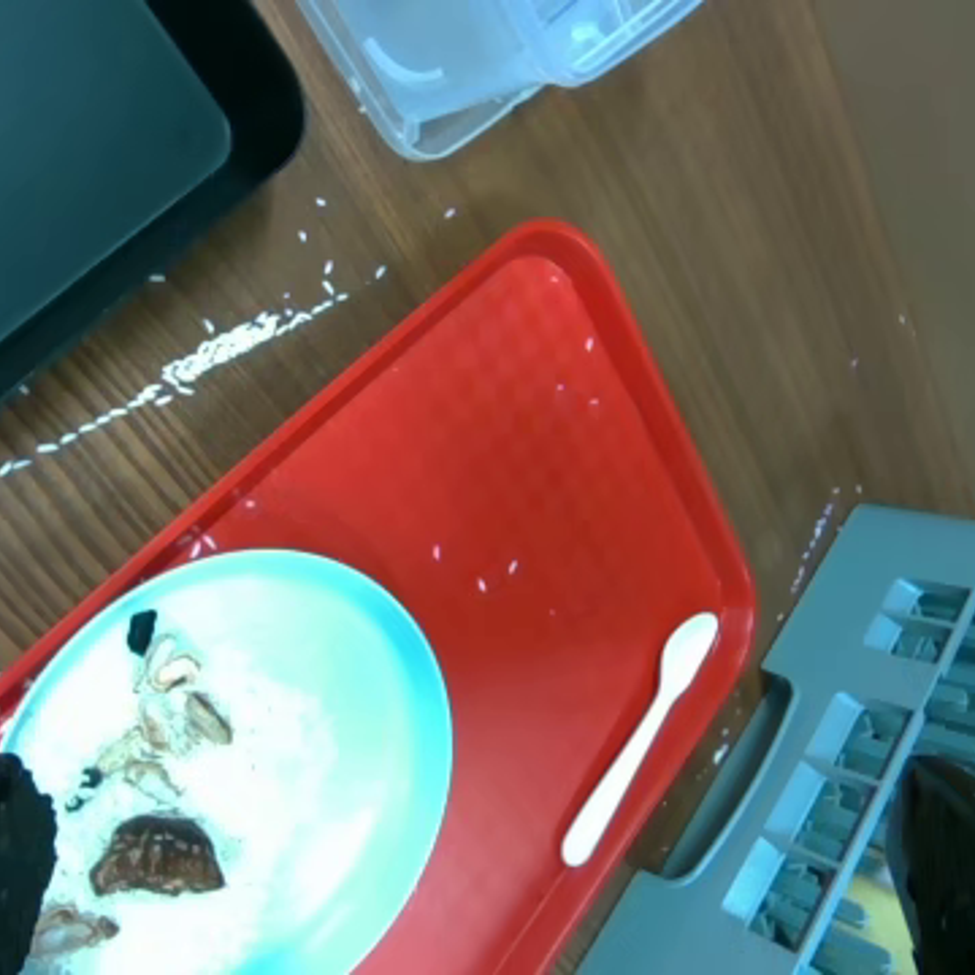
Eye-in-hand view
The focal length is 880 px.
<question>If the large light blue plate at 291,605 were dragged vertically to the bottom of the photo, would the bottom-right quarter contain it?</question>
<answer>No</answer>
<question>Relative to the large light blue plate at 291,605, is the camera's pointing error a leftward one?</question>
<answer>No</answer>
